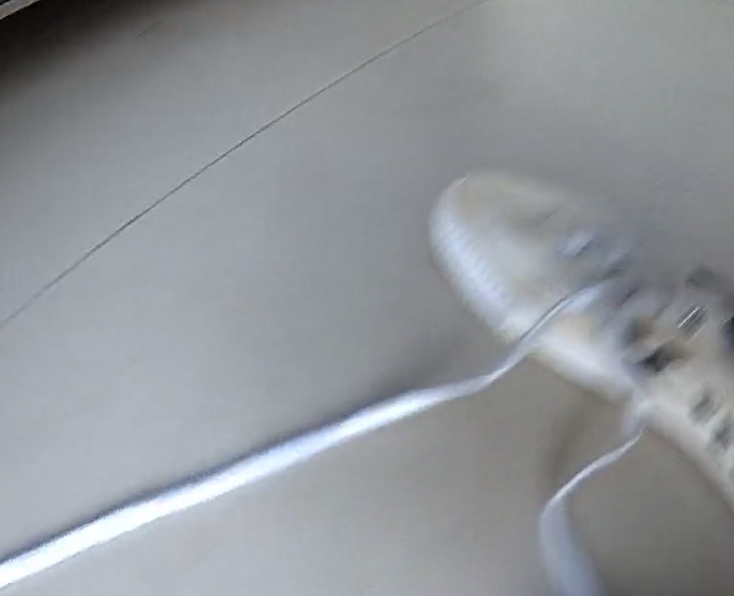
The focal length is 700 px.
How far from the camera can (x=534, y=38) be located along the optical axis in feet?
2.196

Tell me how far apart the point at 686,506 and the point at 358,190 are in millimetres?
271

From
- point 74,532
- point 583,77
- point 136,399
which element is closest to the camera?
point 74,532

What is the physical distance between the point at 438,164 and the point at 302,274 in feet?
0.483

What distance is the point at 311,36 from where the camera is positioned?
633 millimetres

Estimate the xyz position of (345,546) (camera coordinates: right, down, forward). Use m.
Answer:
(-0.007, 0.097, 0.265)

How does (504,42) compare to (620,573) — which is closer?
(620,573)

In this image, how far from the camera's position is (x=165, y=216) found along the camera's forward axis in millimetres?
421

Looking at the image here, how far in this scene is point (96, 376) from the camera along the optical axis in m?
0.323

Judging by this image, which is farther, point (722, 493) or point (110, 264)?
point (110, 264)

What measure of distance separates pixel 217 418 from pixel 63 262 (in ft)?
0.510

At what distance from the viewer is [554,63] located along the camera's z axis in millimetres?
626

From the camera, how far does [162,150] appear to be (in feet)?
1.574

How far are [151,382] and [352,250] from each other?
140 mm

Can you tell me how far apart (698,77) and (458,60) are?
27.1cm

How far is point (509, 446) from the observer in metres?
0.306

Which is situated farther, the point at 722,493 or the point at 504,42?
the point at 504,42

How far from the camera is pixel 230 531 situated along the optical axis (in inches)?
10.45

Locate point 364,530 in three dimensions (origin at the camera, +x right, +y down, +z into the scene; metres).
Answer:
(0.000, 0.093, 0.272)

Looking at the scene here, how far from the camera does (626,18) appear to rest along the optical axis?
76.3 centimetres

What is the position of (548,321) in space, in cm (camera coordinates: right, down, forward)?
(8.3, 0.8, 31.4)

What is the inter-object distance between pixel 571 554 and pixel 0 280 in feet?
1.107

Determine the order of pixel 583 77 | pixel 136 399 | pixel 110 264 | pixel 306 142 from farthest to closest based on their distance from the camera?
pixel 583 77 → pixel 306 142 → pixel 110 264 → pixel 136 399
